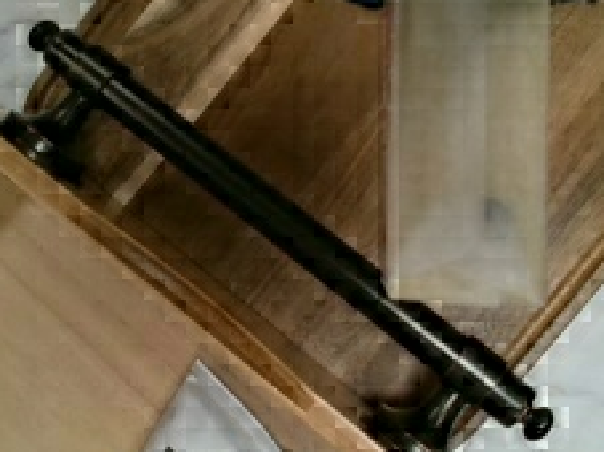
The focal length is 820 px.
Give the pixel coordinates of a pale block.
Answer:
[472,136]

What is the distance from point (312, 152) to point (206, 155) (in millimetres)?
82

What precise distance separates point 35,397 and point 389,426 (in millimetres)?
200

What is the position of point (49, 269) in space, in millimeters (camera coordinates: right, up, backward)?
(-139, -24, -451)

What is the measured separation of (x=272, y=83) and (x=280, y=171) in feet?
0.16

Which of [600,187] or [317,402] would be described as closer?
[317,402]

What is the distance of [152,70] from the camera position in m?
0.47

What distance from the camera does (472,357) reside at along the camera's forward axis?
36.7cm

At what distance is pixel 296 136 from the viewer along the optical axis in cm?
45.3

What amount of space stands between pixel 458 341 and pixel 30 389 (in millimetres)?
234

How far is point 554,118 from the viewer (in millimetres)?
438

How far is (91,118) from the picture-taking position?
1.531ft

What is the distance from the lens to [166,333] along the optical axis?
44.1cm

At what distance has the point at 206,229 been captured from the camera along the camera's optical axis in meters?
0.46

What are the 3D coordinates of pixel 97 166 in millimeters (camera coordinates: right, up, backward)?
(-117, 34, -466)

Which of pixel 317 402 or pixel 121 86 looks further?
pixel 121 86

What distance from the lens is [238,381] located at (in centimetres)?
42.6

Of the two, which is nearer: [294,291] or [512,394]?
[512,394]
